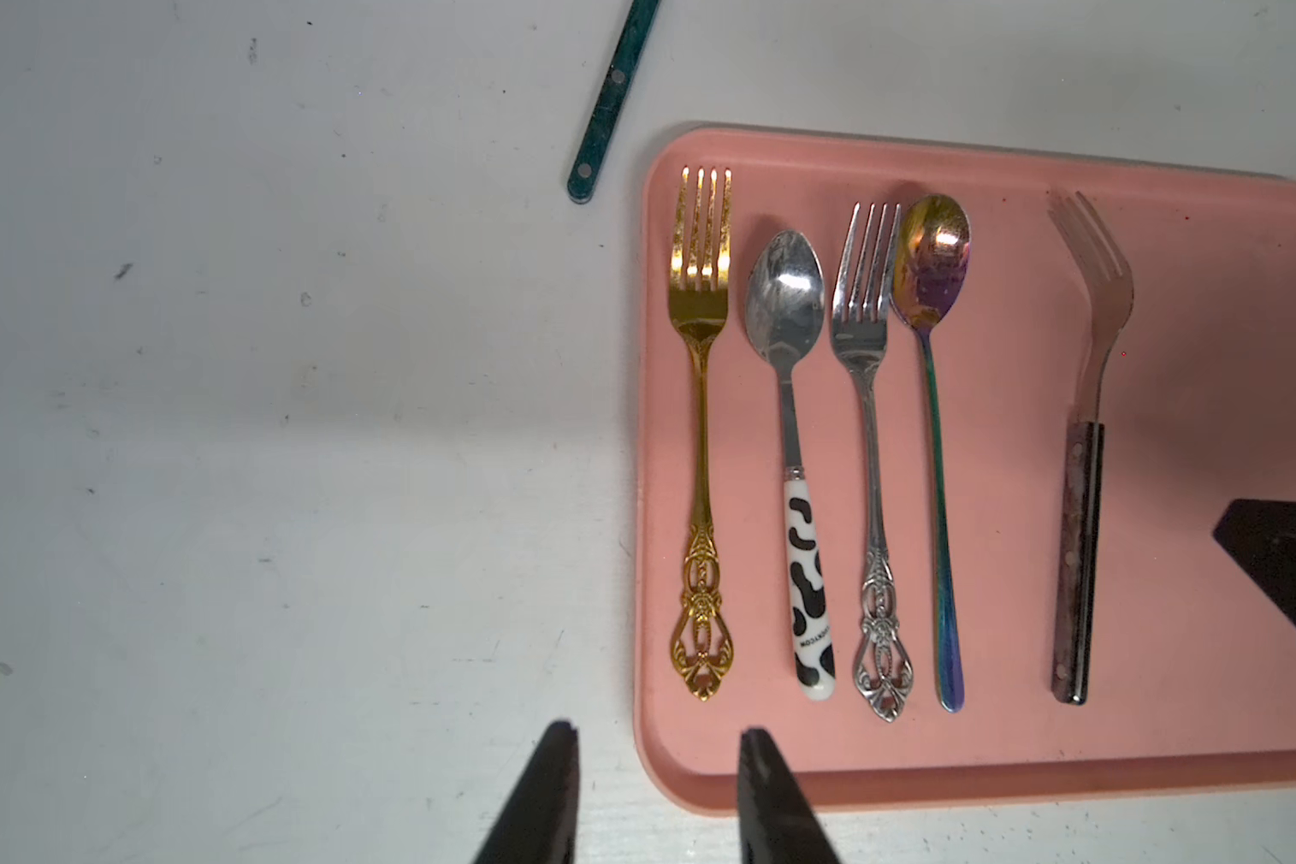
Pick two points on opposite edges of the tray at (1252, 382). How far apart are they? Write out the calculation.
Real size: about 27.8 cm
Edge pixels: (1021, 798), (1032, 155)
Size in pixels = sqrt((1032 - 1021)^2 + (798 - 155)^2) = 643 px
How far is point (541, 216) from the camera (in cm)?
25.8
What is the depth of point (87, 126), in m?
0.24
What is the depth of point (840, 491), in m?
0.26
